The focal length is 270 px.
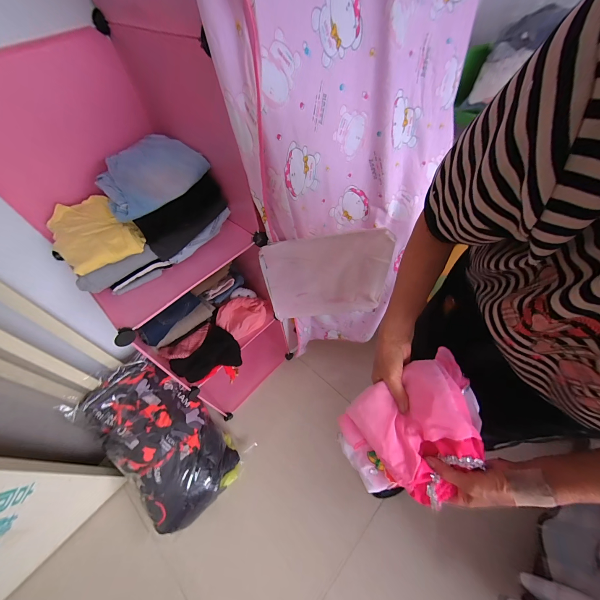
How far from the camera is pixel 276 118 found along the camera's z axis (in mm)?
498

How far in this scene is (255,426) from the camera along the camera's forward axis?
1.151 meters

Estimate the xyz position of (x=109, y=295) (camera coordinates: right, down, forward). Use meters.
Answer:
(-0.406, -0.009, 0.575)

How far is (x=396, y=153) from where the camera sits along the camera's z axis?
0.664 meters

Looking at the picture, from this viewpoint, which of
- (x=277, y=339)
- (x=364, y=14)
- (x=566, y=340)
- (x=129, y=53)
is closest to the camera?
(x=566, y=340)

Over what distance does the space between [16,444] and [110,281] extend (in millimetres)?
615

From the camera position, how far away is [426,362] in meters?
0.422

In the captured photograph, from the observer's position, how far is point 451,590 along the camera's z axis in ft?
3.103

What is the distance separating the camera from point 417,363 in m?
0.424

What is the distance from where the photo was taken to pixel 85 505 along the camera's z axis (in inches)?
35.01

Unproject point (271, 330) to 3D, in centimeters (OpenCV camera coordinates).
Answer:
(-12.5, 13.1, 117.2)

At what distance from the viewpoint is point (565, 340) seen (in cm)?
22.9

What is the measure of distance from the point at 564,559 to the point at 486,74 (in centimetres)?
194.2

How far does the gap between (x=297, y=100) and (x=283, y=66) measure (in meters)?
0.060

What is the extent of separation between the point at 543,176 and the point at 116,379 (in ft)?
3.539

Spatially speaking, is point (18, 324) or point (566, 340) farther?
point (18, 324)

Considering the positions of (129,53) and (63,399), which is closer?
(129,53)

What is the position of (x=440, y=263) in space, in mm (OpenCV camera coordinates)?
(203, -53, 390)

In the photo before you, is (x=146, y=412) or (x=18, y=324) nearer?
(x=18, y=324)

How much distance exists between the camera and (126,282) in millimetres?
585

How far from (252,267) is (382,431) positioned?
635 mm

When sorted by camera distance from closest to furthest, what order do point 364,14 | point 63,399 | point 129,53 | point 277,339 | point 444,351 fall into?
point 444,351, point 364,14, point 129,53, point 63,399, point 277,339

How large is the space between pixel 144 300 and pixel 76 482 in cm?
63.8
